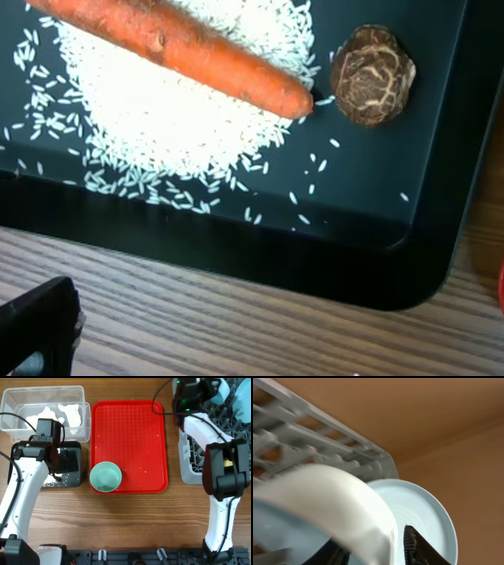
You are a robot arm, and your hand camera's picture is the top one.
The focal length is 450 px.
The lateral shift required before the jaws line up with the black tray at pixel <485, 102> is seventy-three millimetres right.
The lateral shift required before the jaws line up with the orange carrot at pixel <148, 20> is sixty-two millimetres left.
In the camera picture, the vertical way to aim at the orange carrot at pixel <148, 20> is up.
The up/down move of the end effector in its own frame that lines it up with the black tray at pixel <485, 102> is ten millimetres up.
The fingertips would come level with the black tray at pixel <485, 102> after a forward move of ninety-three millimetres.
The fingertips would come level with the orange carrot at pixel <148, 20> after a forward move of one hundred sixteen millimetres.
